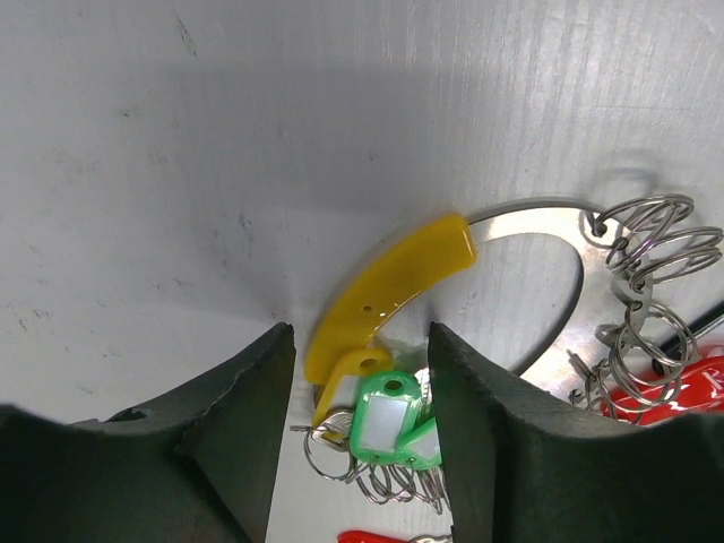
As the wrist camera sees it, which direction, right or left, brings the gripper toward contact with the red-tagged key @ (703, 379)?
Right
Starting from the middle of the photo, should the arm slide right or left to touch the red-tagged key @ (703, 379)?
Right
